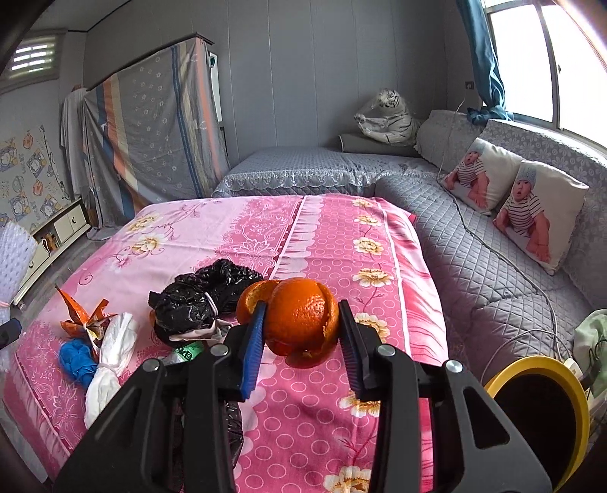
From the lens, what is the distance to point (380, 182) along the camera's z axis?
119.2 centimetres

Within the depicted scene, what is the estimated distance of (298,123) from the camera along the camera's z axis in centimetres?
199.9

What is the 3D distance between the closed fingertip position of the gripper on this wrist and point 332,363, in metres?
0.114

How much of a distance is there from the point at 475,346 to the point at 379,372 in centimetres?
51.3

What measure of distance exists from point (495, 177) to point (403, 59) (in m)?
1.695

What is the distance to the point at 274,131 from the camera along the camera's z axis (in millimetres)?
2044

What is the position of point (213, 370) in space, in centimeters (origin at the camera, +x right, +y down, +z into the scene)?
(-3.0, 4.2, 6.7)

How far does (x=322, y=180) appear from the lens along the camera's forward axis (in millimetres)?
1288

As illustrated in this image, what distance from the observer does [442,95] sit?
1.693m

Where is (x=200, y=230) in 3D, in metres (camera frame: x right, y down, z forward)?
(-0.218, -0.034, 0.461)

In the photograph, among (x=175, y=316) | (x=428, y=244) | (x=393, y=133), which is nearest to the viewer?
(x=175, y=316)

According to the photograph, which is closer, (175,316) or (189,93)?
(175,316)

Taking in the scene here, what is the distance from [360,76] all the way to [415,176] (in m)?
1.302

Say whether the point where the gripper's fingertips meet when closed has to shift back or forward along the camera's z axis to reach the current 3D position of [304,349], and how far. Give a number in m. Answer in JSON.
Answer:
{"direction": "back", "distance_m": 0.026}

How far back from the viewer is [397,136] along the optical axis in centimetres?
175.1

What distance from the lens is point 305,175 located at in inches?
50.97

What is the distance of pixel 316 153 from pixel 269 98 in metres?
0.759

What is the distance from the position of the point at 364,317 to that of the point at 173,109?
79.69 inches

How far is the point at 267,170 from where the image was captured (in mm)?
1338

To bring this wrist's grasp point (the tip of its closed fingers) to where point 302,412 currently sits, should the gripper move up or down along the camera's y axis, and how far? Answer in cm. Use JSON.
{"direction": "down", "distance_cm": 10.6}

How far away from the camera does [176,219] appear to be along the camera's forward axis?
516 mm

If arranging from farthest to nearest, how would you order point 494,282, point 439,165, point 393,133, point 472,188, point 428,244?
point 393,133 → point 439,165 → point 472,188 → point 428,244 → point 494,282

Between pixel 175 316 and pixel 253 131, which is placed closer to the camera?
pixel 175 316

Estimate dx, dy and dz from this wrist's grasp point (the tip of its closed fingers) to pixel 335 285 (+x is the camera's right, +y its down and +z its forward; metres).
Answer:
(0.040, 0.014, 0.169)

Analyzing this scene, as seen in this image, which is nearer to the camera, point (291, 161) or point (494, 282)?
point (494, 282)

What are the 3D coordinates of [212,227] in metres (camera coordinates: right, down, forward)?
(-0.193, -0.041, 0.468)

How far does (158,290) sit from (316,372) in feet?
0.888
